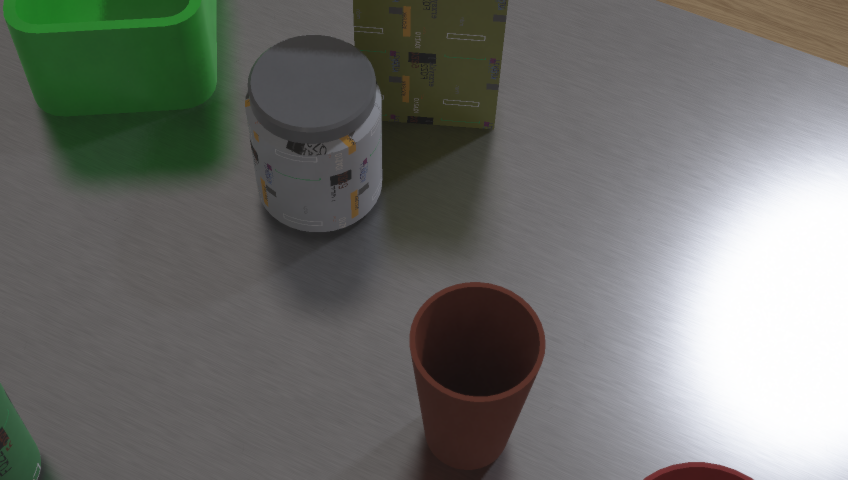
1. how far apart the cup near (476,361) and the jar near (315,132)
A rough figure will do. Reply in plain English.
distance from the cup near (476,361) to the jar near (315,132) is roughly 165 mm
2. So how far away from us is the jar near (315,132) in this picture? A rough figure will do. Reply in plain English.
From the viewpoint of this photo, the jar near (315,132) is 731 mm away.
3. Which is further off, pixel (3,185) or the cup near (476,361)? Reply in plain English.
Of pixel (3,185) and the cup near (476,361), the more remote from the camera is pixel (3,185).
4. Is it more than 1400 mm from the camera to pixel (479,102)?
No.
